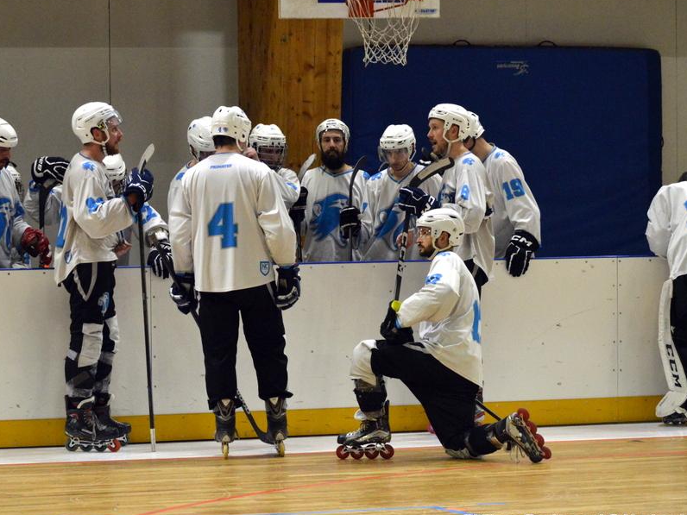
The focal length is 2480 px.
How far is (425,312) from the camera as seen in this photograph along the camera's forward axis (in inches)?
430

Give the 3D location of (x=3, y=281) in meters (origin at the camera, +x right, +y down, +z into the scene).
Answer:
(-1.72, 0.12, 12.51)

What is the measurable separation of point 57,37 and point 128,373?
7.65 meters

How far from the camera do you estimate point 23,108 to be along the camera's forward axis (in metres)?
19.9

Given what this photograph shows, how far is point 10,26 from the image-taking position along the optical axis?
780 inches

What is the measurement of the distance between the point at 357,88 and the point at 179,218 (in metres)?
8.45

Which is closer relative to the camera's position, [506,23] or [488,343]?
[488,343]

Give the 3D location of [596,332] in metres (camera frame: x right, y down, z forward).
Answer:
(1.41, 0.42, 13.87)

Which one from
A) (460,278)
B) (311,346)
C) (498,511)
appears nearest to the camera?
(498,511)

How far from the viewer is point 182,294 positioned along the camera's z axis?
38.8 feet

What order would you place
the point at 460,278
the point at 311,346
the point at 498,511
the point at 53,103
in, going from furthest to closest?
the point at 53,103 → the point at 311,346 → the point at 460,278 → the point at 498,511

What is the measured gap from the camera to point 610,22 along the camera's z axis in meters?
21.9

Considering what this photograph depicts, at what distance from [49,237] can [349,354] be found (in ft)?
22.4

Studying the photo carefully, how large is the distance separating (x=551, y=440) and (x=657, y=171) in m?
9.47

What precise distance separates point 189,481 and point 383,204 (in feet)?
15.7

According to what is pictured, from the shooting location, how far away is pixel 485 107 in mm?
20844

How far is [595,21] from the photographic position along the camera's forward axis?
71.5 ft

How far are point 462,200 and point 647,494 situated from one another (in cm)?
382

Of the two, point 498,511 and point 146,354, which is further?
point 146,354

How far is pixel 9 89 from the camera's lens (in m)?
19.9

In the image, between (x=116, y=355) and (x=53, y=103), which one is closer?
(x=116, y=355)

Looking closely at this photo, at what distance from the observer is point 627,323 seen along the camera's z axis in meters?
14.0

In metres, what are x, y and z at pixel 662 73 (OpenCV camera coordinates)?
(2.83, -1.63, 22.10)
